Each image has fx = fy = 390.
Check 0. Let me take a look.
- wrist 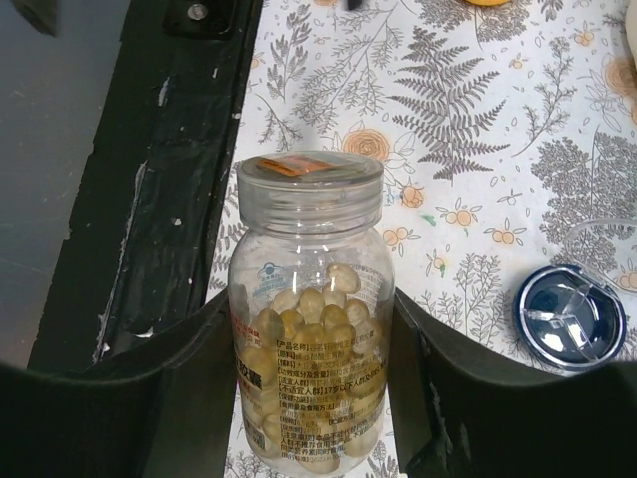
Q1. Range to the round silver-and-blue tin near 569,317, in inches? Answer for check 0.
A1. 10.9

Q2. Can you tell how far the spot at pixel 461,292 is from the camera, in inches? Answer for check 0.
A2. 11.6

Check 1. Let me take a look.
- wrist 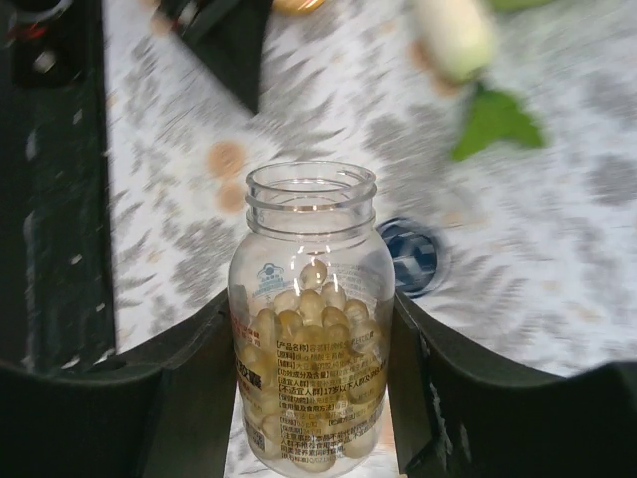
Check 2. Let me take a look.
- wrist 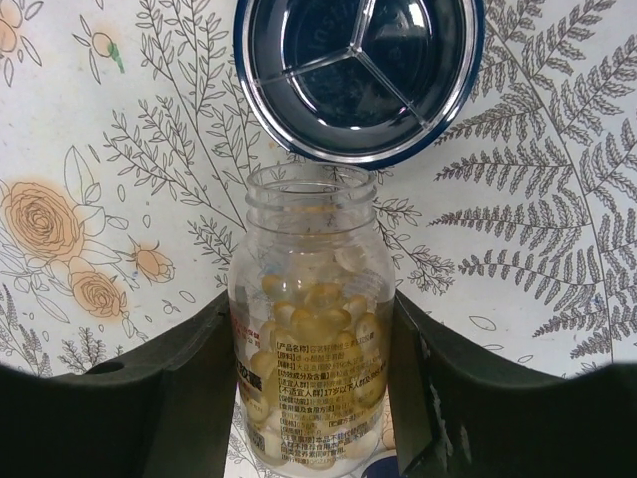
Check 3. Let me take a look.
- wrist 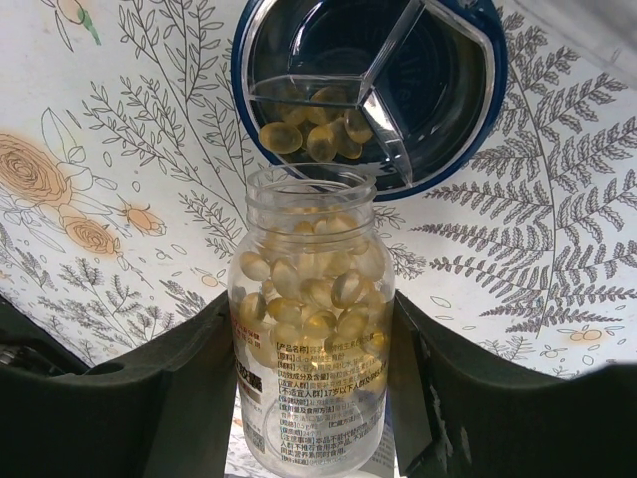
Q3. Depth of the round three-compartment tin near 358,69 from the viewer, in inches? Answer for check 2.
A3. 5.0

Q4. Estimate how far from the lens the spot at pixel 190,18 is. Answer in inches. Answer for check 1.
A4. 10.3

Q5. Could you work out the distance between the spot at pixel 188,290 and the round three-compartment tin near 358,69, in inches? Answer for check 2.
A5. 4.8

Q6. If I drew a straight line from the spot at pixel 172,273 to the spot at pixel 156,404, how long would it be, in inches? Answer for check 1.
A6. 12.4

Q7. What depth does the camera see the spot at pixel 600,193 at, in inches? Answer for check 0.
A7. 12.2

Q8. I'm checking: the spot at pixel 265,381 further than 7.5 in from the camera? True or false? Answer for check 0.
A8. false

